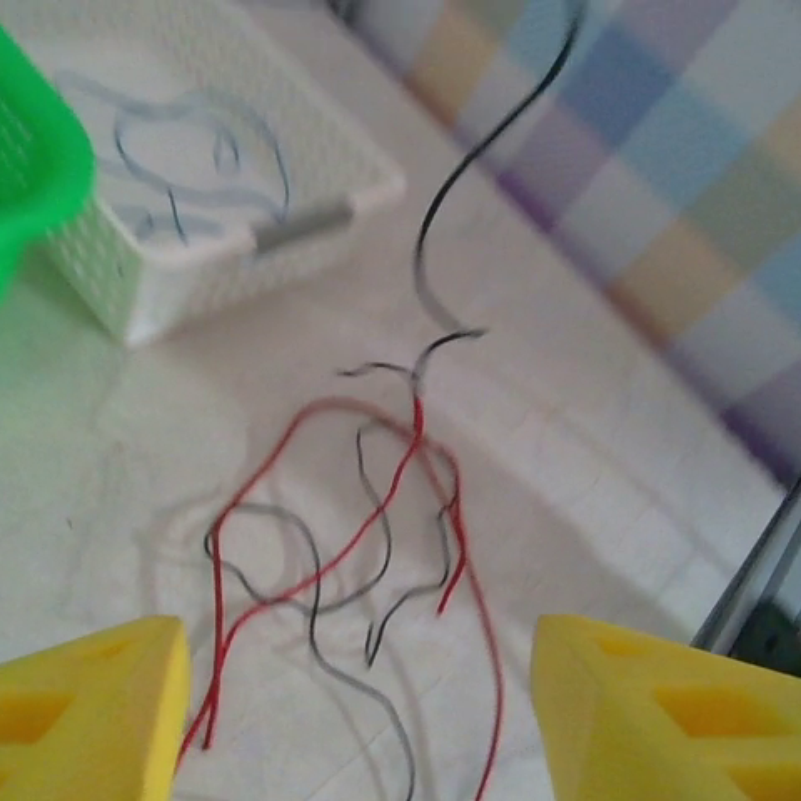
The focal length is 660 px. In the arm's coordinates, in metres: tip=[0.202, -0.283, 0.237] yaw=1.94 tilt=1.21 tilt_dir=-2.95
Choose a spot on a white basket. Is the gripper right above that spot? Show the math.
White basket: pixel (142, 287)
Going straight down, the gripper lands: below the picture
Error right in the picture ≈ -0.046 m
Error up in the picture ≈ 0.218 m
Picture right, in the arm's axes = (cos(yaw), sin(yaw)) = (cos(1.94), sin(1.94)) = (-0.361, 0.933)
Picture up, in the arm's axes = (-sin(yaw), cos(yaw)) = (-0.933, -0.361)
Move = error right × picture right + error up × picture up = -0.046 × (-0.361, 0.933) + 0.218 × (-0.933, -0.361) = (-0.187, -0.122) m
New position = tip + move = (0.202, -0.283) + (-0.187, -0.122) = (0.015, -0.405) m
Length of the move = √((-0.187)² + (-0.122)²) = 0.223 m
Lined up (within 0.02 m)? 0.223 ≥ 0.02, so no
